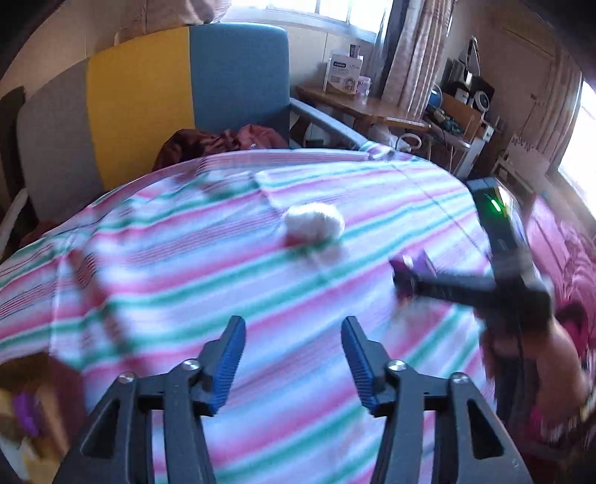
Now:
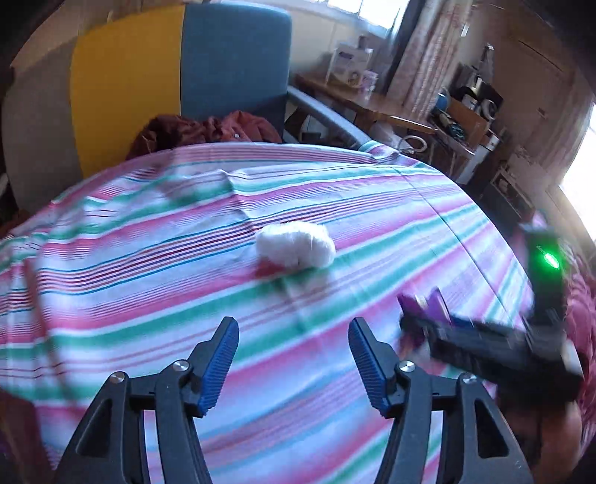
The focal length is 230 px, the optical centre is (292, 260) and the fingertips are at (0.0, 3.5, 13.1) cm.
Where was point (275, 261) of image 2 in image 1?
[299, 234]
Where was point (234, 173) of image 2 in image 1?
[258, 174]
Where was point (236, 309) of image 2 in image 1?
[273, 270]
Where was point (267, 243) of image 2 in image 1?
[292, 221]
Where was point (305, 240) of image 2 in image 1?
[321, 217]
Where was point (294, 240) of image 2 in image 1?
[312, 218]
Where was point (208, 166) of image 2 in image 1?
[234, 170]
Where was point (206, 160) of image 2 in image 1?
[233, 165]
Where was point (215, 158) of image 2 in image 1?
[239, 163]
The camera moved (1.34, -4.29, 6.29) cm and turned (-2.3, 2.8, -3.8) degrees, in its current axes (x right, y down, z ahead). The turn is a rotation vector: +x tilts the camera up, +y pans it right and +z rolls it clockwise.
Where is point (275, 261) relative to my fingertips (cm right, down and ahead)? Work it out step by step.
Same point in image 1: (299, 234)
Lens distortion: small
With the camera's turn undone = (299, 234) rotated by (2.3, -2.8, 3.8) degrees = (290, 225)
Parallax in y = 225 - 261 = -36 px
Pixels from centre = 225 - 260 = -35 px
Depth = (focal length * move down - pixels from centre * move ahead) / parallax = (230 * (-4.29) - (-35) * 6.29) / (-36) = (-986.7 - (-220.15)) / (-36) = -766.55 / (-36) = 21.3 cm
Right of the camera = (x - centre x) * depth / focal length = (275 - 292) * 21.3 / 230 = -1.6 cm
Down from the camera = (y - centre y) * depth / focal length = (261 - 260) * 21.3 / 230 = 0.1 cm
Offset = (right, down, depth) - fingertips = (-1.6, 0.1, 21.3) - (0.0, 3.5, 13.1) = (-1.6, -3.4, 8.2) cm
Would the fingertips close on that exact spot? no
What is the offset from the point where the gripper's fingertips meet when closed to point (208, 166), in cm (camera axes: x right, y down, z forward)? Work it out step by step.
Same point in image 1: (234, 170)
Lens distortion: too large to triangulate
Depth by eye: about 26.9 cm
Right of the camera: about -11.1 cm
Down from the camera: about -12.2 cm
Offset = (right, down, depth) - fingertips = (-11.1, -12.2, 26.9) - (0.0, 3.5, 13.1) = (-11.1, -15.7, 13.8) cm
Would the fingertips close on that exact spot? no
